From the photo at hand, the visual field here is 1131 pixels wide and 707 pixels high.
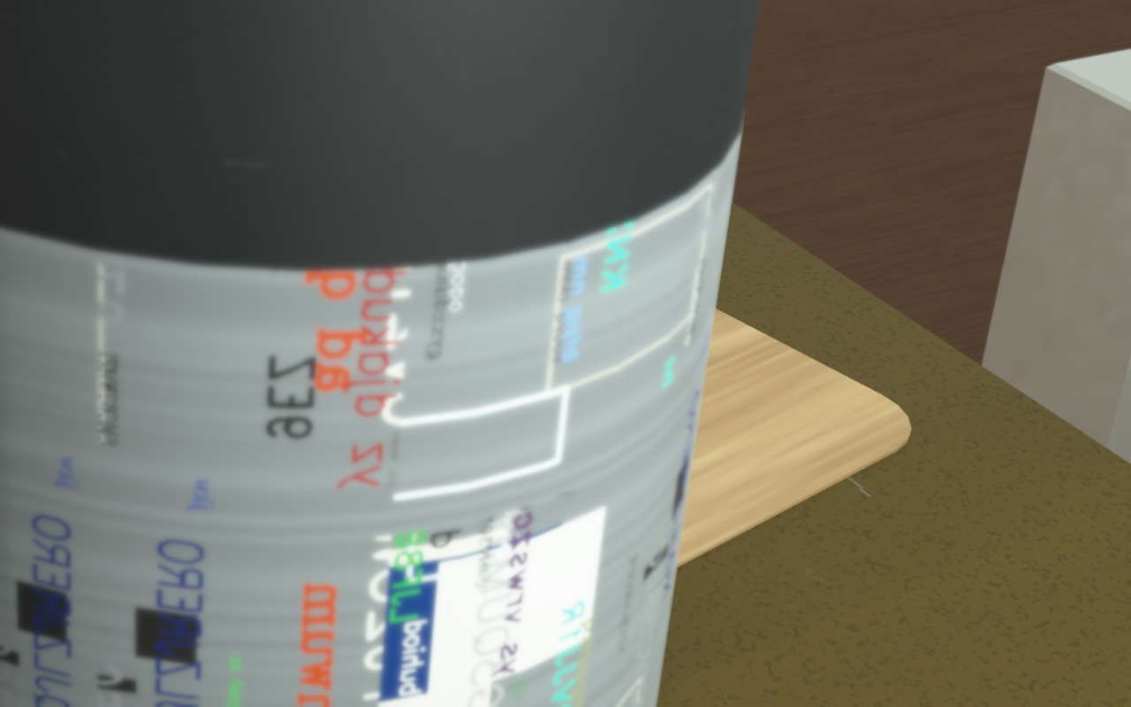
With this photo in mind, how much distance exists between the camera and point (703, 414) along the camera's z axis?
0.469 meters

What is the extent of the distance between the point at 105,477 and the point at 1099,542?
11.68 inches

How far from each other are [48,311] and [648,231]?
0.050 m

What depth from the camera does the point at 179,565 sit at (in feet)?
0.612

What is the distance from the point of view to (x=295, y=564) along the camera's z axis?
0.187m

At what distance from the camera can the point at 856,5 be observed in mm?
2689

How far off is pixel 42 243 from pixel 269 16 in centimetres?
2.7

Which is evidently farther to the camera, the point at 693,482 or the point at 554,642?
the point at 693,482

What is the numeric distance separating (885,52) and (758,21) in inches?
6.01

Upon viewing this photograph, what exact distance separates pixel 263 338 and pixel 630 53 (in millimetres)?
36

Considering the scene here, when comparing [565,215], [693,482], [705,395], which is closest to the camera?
[565,215]

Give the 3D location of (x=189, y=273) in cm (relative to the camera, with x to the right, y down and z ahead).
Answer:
(-2.9, -0.6, 17.3)

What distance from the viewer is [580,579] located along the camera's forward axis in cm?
20.4

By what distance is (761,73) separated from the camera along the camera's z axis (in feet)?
8.099

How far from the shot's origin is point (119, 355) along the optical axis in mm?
178

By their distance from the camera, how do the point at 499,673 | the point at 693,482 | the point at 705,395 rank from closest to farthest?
1. the point at 499,673
2. the point at 693,482
3. the point at 705,395

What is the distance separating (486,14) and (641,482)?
55mm

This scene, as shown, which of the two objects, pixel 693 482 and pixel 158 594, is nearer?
pixel 158 594

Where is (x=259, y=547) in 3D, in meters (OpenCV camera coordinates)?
(-0.025, 0.016, 0.186)

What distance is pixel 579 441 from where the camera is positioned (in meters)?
0.195

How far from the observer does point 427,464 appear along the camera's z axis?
0.611ft

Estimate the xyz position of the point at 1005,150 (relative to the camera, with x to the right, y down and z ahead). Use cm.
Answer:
(45.5, -20.9, 234.9)

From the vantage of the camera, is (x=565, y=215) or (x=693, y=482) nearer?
(x=565, y=215)
